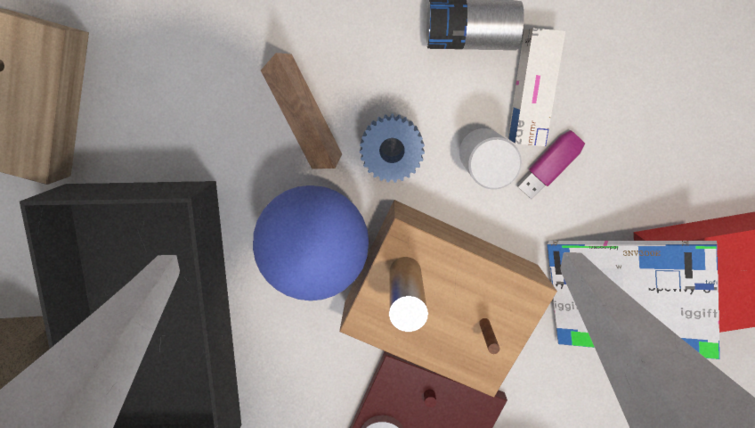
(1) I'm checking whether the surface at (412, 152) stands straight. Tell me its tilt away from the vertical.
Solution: 90°.
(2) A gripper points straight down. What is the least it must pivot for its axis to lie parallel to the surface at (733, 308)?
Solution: 90°.
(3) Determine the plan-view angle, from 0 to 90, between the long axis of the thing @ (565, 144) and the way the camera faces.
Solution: 36°.
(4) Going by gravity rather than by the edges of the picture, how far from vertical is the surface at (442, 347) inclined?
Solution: 90°.
